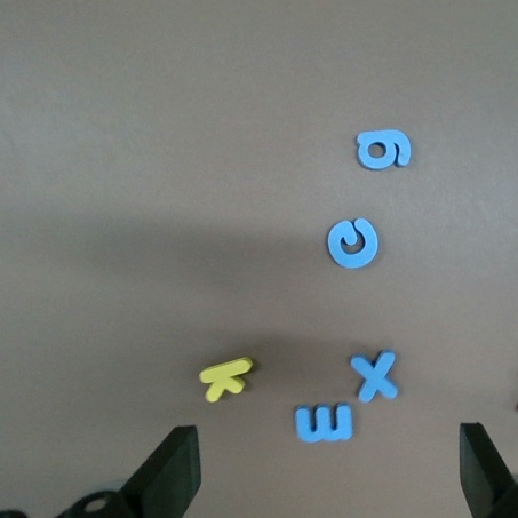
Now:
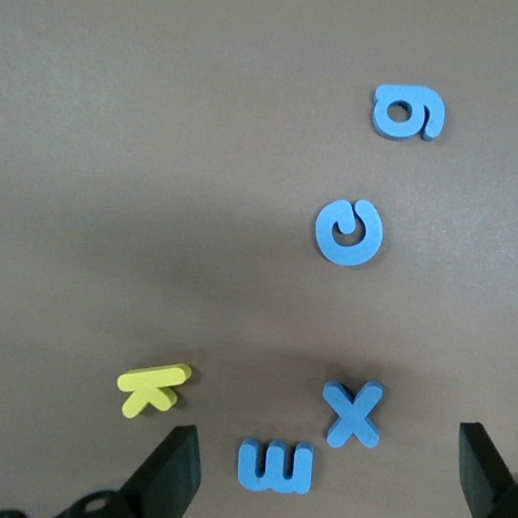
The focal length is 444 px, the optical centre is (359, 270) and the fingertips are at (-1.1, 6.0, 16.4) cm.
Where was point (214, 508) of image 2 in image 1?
[283, 460]
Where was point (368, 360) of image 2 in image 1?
[381, 335]
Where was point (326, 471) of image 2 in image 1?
[362, 421]
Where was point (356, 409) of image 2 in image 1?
[377, 372]
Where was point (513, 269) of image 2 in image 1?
[479, 252]
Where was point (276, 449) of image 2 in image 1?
[323, 410]
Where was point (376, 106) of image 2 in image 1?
[360, 148]
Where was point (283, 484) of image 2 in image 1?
[331, 434]
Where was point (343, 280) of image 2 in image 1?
[354, 278]
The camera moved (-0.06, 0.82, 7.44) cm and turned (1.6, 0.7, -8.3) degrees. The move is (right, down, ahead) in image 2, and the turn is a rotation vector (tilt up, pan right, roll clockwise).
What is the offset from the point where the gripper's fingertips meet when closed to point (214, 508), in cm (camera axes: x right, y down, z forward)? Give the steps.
Match in image 1: (283, 460)
Lens distortion: small
Corrected for the turn = (283, 460) rotated by (-1.6, -0.7, 8.3) degrees = (249, 462)
Shift in y = 462 - 508 = -46 px
Pixels from centre = 462 - 270 = 192 px
Depth = (focal length * move down - pixels from centre * move ahead) / shift = (444 * 0.82 - 192 * 7.44) / (-46) = (364.08 - 1428.48) / (-46) = -1064.4 / (-46) = 23.1 cm
Right of the camera = (x - centre x) * depth / focal length = (214 - 359) * 23.1 / 444 = -7.5 cm
Down from the camera = (y - centre y) * depth / focal length = (508 - 270) * 23.1 / 444 = 12.4 cm
From the fingertips = (right, down, depth) - fingertips = (-7.5, 12.4, 23.1) - (-1.1, 6.0, 16.4) = (-6.4, 6.4, 6.7) cm
Between the fingers? no
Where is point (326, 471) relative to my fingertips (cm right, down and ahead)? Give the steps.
Match in image 1: (362, 421)
Lens distortion: small
Corrected for the turn = (362, 421) rotated by (-1.6, -0.7, 8.3) degrees = (334, 433)
Shift in y = 433 - 471 = -38 px
Pixels from centre = 433 - 270 = 163 px
Depth = (focal length * move down - pixels from centre * move ahead) / shift = (444 * 0.82 - 163 * 7.44) / (-38) = (364.08 - 1212.72) / (-38) = -848.64 / (-38) = 22.3 cm
Right of the camera = (x - centre x) * depth / focal length = (326 - 359) * 22.3 / 444 = -1.7 cm
Down from the camera = (y - centre y) * depth / focal length = (471 - 270) * 22.3 / 444 = 10.1 cm
From the fingertips = (right, down, depth) - fingertips = (-1.7, 10.1, 22.3) - (-1.1, 6.0, 16.4) = (-0.6, 4.1, 5.9) cm
Between the fingers? no
